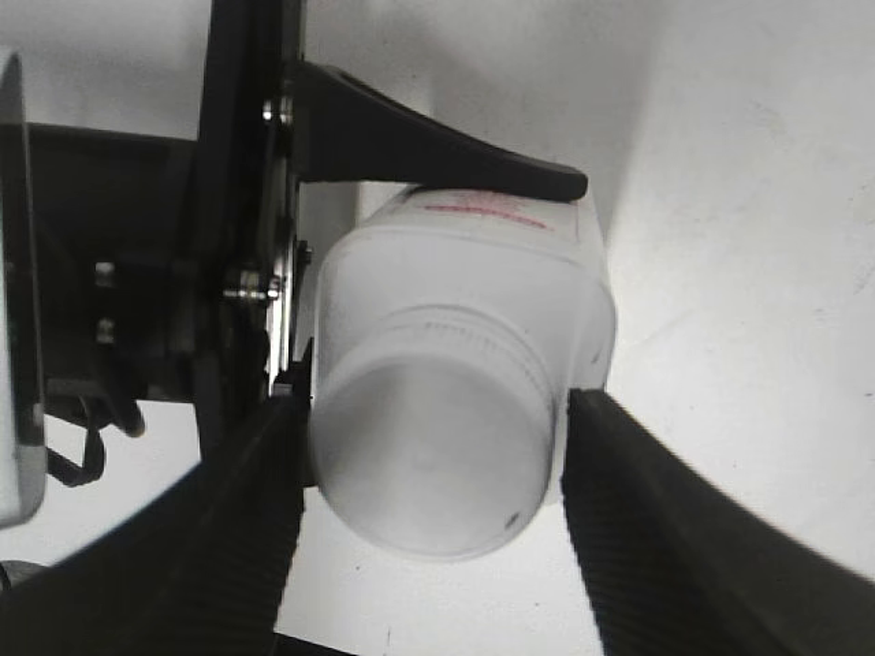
* **forward distance from the gripper tips along the tool axis to the bottle at x=466, y=304 (cm):** 1
* **in-plane offset from the gripper axis to the bottle at x=466, y=304 (cm):** right: 1, then up: 2
